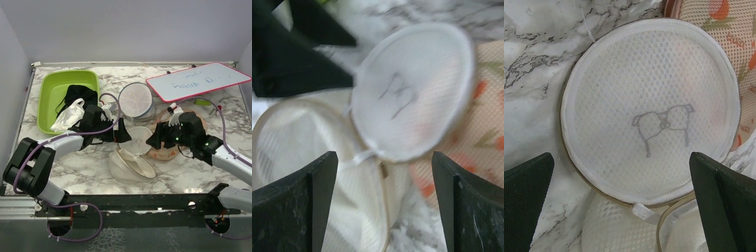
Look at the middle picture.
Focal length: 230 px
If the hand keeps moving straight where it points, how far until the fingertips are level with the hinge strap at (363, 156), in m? 0.050 m.
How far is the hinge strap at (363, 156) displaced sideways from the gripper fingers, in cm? Left 2.5 cm.
